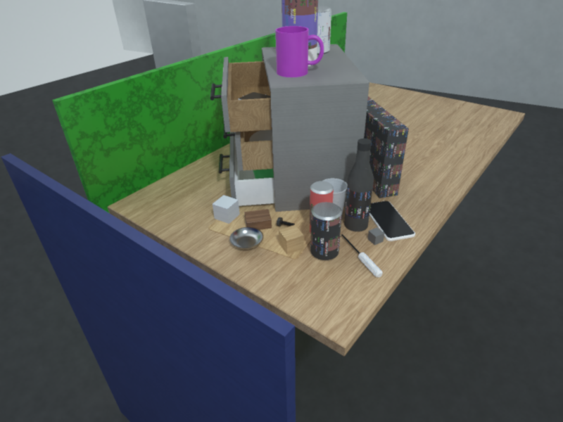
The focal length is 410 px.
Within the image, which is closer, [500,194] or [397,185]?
[397,185]

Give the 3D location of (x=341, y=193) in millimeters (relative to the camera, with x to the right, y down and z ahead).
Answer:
(144, -41, 982)

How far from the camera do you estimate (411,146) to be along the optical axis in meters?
1.38

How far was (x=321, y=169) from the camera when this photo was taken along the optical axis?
102.6 cm

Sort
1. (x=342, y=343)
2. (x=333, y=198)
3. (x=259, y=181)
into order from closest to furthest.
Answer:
(x=342, y=343) → (x=333, y=198) → (x=259, y=181)

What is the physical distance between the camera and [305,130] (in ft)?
3.15

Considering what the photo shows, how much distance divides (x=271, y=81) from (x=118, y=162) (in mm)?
538

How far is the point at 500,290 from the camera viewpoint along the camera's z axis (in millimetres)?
1930

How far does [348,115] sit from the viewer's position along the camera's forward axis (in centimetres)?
95.0

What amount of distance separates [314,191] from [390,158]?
0.27 metres

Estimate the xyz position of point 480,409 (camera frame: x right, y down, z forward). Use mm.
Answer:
(711, 711, 1465)

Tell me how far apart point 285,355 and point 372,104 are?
2.797 feet

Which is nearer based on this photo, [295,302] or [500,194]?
[295,302]

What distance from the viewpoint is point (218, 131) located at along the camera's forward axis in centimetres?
146.8

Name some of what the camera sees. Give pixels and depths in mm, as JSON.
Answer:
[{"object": "cube", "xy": [376, 235], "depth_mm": 957}, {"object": "screwdriver", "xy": [367, 261], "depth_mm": 900}, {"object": "phone", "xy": [390, 221], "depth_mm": 1030}, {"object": "block", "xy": [226, 209], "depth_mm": 1024}]

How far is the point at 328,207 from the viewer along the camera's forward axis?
2.922 ft

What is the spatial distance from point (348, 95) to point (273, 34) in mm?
743

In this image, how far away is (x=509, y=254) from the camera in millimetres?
2128
